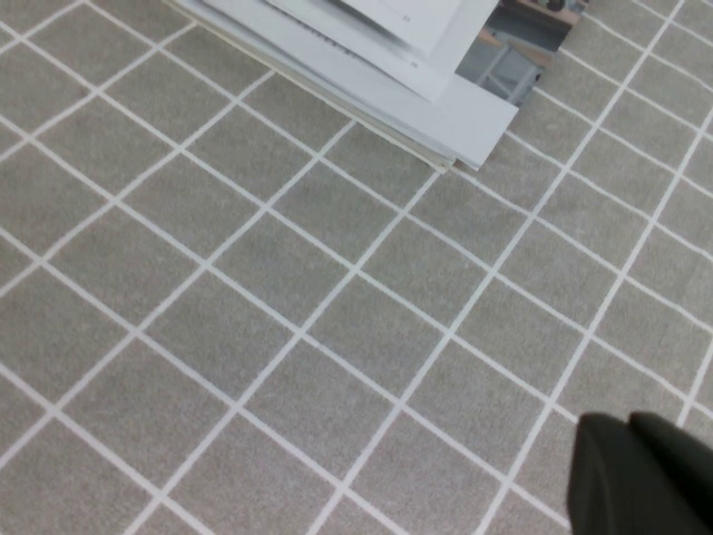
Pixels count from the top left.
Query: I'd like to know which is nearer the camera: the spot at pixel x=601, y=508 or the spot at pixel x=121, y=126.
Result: spot at pixel x=601, y=508
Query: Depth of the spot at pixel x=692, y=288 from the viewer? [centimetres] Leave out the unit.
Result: 31.5
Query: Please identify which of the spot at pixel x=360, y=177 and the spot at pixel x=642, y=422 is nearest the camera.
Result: spot at pixel x=642, y=422
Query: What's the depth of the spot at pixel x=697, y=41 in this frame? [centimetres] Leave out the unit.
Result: 40.1
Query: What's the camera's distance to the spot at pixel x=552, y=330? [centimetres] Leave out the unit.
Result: 29.1
